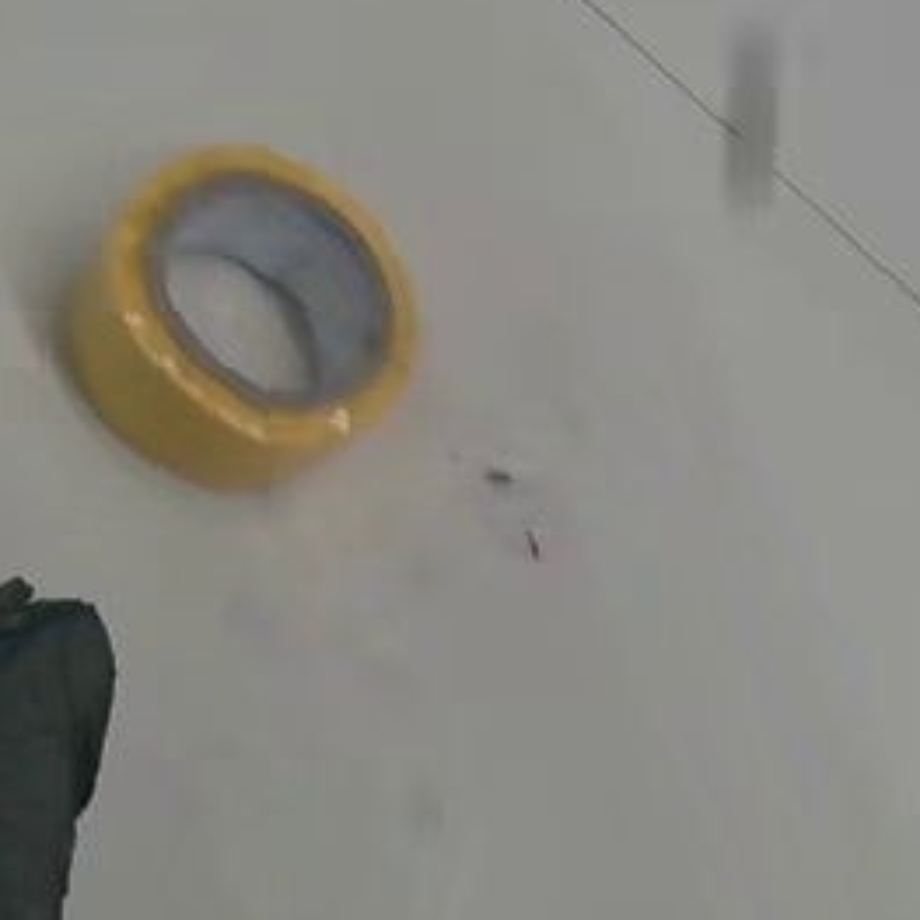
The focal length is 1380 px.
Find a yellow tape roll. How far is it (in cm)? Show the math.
Location: (243, 316)
Opposite edges: (125, 207), (355, 438)
Size in pixels = √((355 − 125)² + (438 − 207)²) = 326 px
Real size ≈ 4.3 cm
Depth = focal length × real size / size in pixels = 1380 × 4.3 / 326 = 18.2 cm
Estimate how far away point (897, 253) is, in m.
0.33
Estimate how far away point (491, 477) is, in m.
0.23
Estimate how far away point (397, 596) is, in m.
0.21
